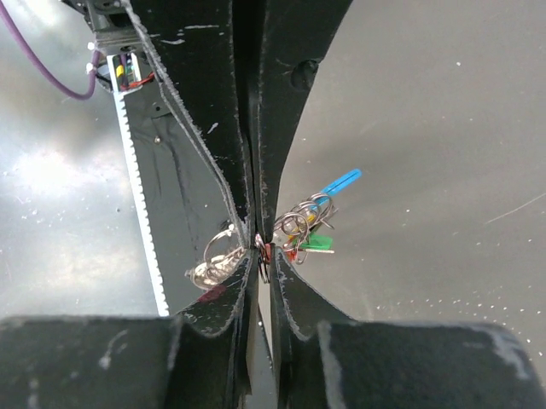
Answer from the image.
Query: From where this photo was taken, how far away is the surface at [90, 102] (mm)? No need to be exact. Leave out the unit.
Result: 458
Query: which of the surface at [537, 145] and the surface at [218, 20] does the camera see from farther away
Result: surface at [537, 145]
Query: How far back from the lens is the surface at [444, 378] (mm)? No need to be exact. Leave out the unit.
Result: 30
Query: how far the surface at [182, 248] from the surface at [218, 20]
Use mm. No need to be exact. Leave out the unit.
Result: 377
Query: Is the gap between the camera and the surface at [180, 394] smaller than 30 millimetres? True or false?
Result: False
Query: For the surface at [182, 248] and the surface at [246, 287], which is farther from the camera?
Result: surface at [182, 248]
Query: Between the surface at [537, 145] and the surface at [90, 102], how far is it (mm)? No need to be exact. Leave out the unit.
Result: 544
